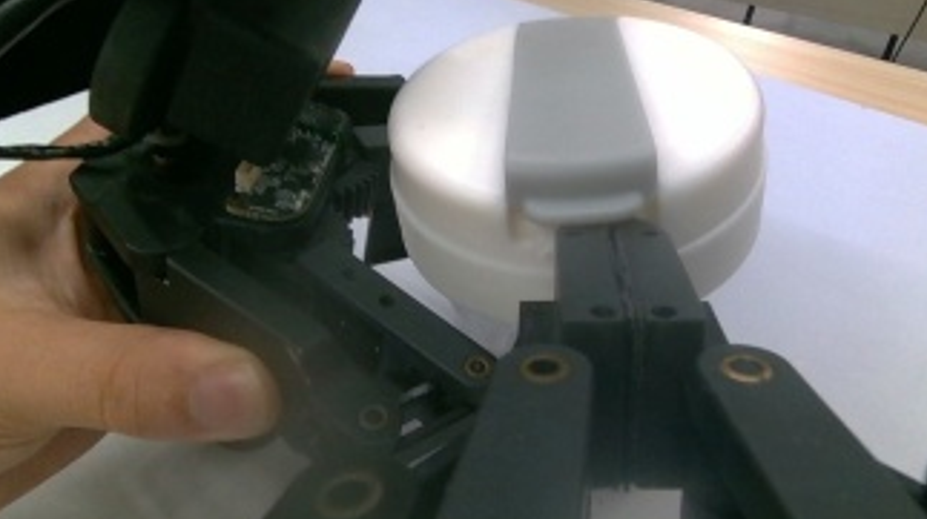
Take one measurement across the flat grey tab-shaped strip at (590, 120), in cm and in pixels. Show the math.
Physical span ≈ 2.2 cm
Edges: (509, 120), (647, 120)
Span in the image = 647 - 509 = 138 px
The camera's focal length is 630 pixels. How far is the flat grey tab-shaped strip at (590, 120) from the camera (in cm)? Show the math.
Distance from the camera = focal length × physical span / span in the image = 630 × 2.2 / 138 = 10.0 cm
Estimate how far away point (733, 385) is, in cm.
6.7
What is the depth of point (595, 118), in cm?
9.9
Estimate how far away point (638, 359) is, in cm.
7.6
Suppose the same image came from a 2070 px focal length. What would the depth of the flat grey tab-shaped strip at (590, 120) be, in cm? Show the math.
Distance from the camera = focal length × physical span / span in the image = 2070 × 2.2 / 138 = 33.0 cm
